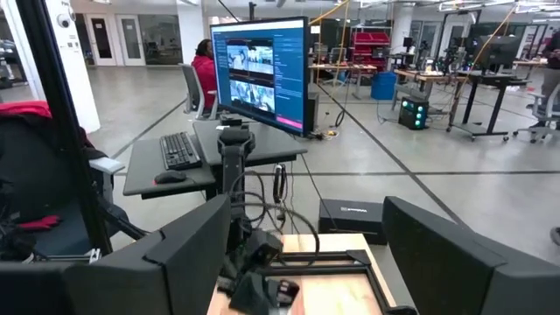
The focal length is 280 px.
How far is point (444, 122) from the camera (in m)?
5.067
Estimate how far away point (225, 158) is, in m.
0.625
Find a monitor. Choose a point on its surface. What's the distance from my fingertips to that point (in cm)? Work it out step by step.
Where the fingertips would meet: at (307, 206), depth: about 10.9 cm
Monitor: at (261, 72), depth: about 118.8 cm
Forward = object depth - fingertip depth = 118.8 - 10.9 = 107.9 cm
Right of the fingertips: about -8.9 cm
Down from the fingertips: about -38.0 cm
Distance = sqrt(forward^2 + right^2 + down^2) = sqrt(107.9^2 + (-8.9)^2 + (-38.0)^2) = 114.7 cm
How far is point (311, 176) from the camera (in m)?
3.236
